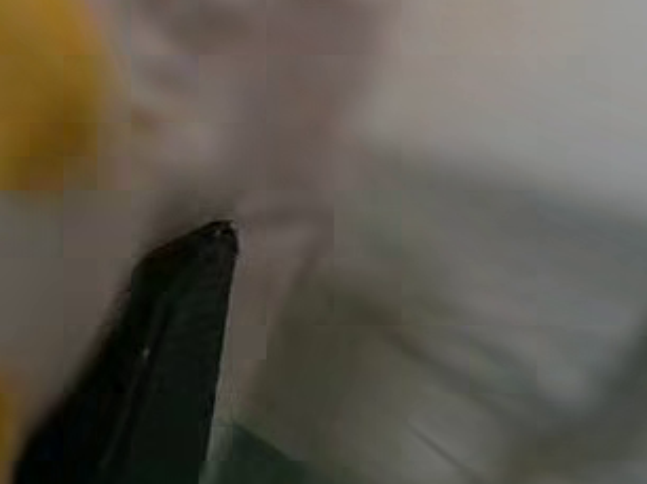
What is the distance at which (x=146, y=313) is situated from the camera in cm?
8.4

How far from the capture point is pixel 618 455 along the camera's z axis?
168mm

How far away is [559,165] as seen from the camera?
130 mm

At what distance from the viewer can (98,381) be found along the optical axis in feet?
0.266

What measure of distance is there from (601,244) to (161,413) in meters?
0.082

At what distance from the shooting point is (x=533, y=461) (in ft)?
0.596

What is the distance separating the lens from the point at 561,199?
0.442ft

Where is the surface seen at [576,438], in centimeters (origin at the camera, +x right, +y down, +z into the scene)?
(5.0, 3.9, 17.3)

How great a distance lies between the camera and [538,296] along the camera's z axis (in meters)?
0.158

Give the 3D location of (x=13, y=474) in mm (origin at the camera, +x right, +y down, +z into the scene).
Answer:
(-26, 19, 77)

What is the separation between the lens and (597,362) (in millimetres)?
160

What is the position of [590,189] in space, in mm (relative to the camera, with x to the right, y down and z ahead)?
(41, -8, 129)

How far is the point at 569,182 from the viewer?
13.1 centimetres
